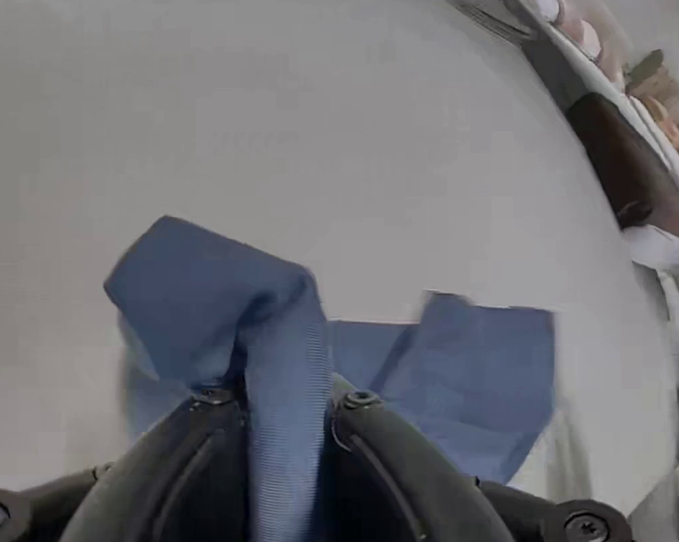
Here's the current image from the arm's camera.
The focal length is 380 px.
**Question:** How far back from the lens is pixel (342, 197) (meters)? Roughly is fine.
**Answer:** 0.32 m.

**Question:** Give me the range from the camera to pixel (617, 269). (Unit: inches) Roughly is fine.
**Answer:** 24 in.

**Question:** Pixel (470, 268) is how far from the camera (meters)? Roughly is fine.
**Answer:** 0.37 m.

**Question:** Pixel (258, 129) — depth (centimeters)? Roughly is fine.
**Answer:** 30 cm.

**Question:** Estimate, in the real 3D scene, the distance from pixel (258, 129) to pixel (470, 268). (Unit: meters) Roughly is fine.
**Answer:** 0.24 m.

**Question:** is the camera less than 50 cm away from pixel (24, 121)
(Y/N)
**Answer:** Y.

